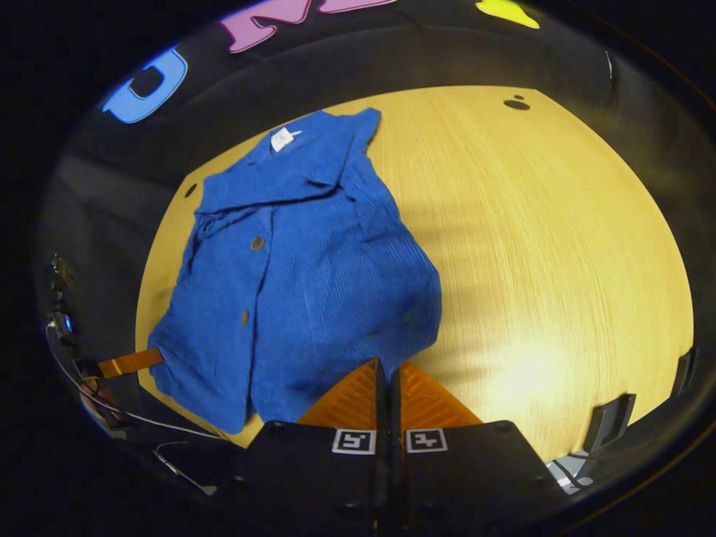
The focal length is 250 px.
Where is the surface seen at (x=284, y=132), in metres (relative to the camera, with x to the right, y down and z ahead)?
(-0.181, -0.360, 0.457)

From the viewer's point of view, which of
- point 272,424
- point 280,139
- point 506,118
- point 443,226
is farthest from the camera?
point 280,139

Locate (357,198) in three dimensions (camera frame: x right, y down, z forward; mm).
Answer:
(-2, -91, 264)

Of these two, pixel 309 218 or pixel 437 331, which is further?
pixel 309 218

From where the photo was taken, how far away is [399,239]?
227 mm

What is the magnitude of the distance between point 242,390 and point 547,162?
19.59 inches

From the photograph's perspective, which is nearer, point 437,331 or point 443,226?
point 437,331

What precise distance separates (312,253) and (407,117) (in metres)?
0.33

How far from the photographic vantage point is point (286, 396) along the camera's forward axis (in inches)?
7.72

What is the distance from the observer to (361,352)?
7.71 inches

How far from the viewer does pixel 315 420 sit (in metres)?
0.08

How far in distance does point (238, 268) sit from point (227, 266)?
3.0cm

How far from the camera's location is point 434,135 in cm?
30.0

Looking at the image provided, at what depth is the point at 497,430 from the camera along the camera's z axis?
55 millimetres

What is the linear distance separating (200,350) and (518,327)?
1.246 ft

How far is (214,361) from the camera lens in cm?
24.7

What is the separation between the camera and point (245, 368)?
22.3 cm

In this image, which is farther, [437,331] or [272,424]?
[437,331]

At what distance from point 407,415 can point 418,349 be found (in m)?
0.10

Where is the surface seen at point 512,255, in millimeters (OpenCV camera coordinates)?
(147, -15, 195)

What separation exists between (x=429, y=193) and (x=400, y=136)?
0.15 metres

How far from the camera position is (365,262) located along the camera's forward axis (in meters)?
0.23

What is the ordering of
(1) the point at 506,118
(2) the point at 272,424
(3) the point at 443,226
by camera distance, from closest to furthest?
(2) the point at 272,424 < (3) the point at 443,226 < (1) the point at 506,118
